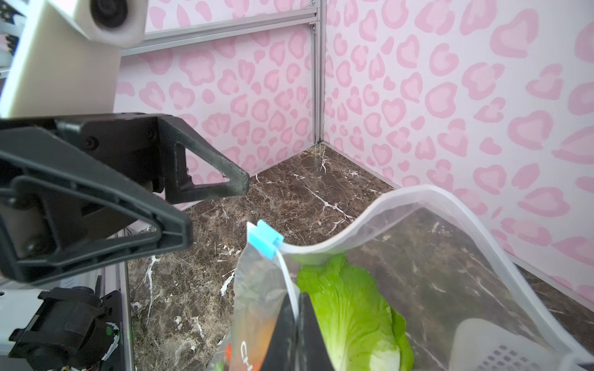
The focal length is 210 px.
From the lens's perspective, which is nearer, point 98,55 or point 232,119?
point 98,55

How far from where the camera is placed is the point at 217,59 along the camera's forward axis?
0.556 meters

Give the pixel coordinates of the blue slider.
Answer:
[265, 240]

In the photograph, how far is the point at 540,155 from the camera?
0.376 metres

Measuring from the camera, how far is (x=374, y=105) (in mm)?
618

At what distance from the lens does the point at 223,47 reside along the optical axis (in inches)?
21.74

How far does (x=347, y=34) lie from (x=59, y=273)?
0.727 metres

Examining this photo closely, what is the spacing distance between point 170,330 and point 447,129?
27.99 inches

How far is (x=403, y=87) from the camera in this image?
0.529 metres

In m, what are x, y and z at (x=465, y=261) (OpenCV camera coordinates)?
(0.369, 0.153, 0.451)

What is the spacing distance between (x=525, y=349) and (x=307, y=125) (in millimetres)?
756

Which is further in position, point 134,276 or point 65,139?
point 134,276

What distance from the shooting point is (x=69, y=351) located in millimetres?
294

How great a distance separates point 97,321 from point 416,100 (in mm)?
782

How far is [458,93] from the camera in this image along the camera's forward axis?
0.442m

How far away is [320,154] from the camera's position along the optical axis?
0.780m

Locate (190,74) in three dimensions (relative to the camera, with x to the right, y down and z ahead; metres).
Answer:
(-0.272, -0.270, 0.538)

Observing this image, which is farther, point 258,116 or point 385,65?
point 258,116
